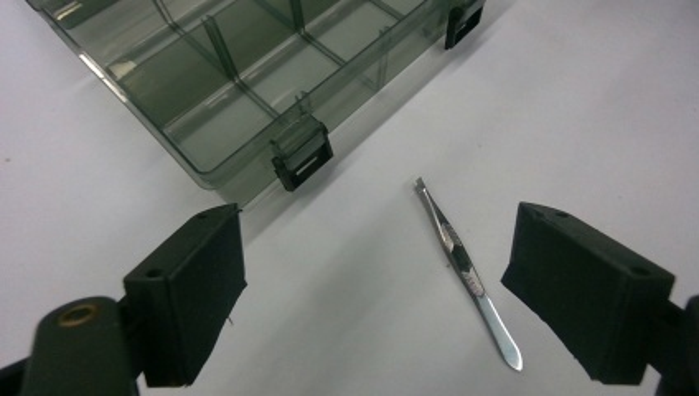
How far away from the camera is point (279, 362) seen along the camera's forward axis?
0.462 feet

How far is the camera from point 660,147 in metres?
0.18

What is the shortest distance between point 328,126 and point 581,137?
0.13 m

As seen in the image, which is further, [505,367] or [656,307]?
[505,367]

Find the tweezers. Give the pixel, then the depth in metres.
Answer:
(469, 273), 0.153 metres

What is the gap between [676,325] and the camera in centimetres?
6.2

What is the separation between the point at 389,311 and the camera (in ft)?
0.49

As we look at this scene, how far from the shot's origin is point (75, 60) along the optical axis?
0.670ft

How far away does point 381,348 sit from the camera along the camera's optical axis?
0.14 meters

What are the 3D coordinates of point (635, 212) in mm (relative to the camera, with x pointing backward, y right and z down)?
(-165, 133, 6)

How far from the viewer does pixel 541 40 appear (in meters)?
0.21

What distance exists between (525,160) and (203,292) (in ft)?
0.52

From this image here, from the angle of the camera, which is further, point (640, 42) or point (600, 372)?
point (640, 42)

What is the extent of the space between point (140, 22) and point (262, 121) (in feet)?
0.32

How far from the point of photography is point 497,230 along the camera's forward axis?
0.16 metres

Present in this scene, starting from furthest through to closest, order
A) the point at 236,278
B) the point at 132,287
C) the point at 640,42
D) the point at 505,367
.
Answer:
1. the point at 640,42
2. the point at 505,367
3. the point at 236,278
4. the point at 132,287

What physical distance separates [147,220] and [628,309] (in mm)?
177

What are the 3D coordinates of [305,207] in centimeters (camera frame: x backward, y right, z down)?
(-16.7, -2.0, 0.4)
